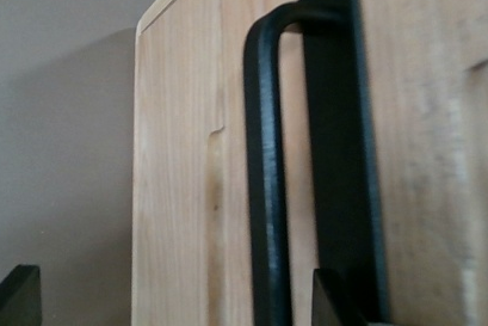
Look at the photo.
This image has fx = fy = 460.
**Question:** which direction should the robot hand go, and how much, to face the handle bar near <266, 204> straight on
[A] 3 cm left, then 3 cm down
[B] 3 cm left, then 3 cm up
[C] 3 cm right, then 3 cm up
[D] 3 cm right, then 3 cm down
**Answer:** C

